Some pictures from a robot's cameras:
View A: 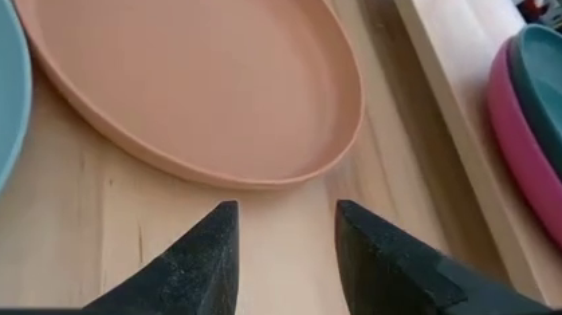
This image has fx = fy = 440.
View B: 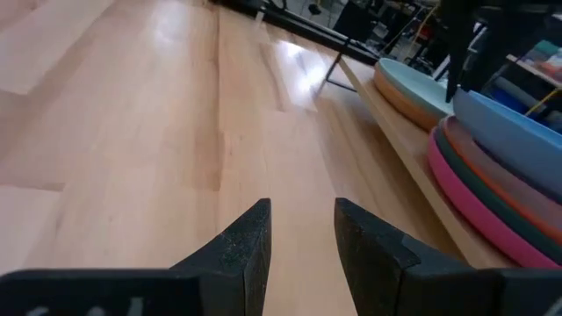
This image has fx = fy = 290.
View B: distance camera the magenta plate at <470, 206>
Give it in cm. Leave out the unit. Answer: 22.1
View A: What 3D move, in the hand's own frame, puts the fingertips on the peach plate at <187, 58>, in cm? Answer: left 4.3, up 1.8, forward 12.4
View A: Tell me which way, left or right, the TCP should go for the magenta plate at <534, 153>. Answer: right
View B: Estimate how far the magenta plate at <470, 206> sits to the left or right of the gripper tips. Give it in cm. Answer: right 13.9
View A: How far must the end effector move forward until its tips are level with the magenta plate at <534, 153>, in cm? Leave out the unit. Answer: 9.3
